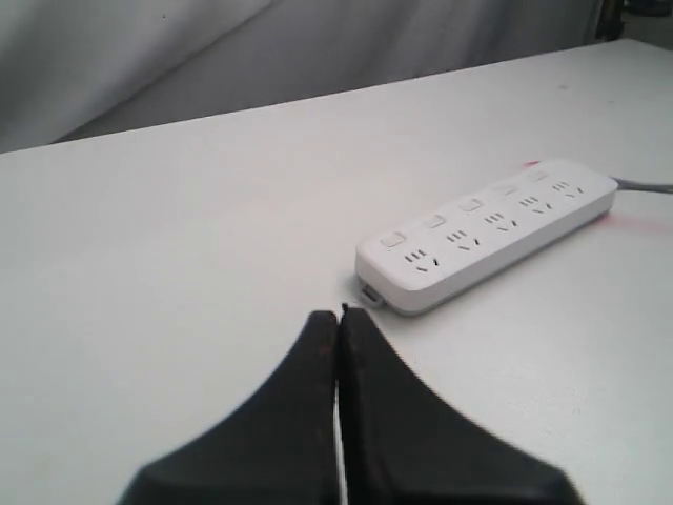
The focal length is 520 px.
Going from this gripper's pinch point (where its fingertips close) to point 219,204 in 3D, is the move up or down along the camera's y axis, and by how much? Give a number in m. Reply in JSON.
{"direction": "up", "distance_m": 0.055}

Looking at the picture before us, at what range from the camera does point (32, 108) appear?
29.52 inches

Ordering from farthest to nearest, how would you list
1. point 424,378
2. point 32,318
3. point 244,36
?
point 244,36 > point 32,318 > point 424,378

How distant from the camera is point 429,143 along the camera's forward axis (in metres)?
0.577

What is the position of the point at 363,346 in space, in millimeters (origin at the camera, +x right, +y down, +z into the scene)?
(5, 22, 96)

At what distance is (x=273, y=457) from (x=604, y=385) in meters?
0.315

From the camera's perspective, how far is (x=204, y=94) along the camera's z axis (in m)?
0.840

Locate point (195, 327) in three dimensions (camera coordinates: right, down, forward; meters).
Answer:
(-0.096, 0.068, 0.357)

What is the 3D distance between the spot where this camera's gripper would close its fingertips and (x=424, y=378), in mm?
216

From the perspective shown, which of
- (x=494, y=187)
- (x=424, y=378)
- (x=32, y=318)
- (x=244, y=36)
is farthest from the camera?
(x=244, y=36)

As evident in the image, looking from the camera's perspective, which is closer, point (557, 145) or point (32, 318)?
point (32, 318)

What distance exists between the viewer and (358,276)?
1.293ft

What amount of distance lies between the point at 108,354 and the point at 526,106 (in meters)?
0.552

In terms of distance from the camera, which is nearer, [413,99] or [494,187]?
[494,187]

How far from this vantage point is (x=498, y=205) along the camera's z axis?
0.416 meters

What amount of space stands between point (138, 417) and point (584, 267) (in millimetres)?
332

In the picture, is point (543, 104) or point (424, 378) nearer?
point (424, 378)

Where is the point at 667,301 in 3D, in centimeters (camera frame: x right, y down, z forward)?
(23.8, 5.2, 37.5)

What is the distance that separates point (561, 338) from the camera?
34.7 cm

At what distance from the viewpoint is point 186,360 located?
33.5 centimetres

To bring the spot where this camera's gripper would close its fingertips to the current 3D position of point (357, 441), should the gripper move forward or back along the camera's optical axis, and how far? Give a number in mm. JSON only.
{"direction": "back", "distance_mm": 41}

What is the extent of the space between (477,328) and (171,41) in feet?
2.122

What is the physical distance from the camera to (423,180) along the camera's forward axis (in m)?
0.513

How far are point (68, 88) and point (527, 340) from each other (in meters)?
0.713

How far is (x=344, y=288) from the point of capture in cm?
38.6

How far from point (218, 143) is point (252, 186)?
10.6cm

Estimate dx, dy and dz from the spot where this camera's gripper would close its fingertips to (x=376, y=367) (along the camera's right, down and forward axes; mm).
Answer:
(6, -8, -32)
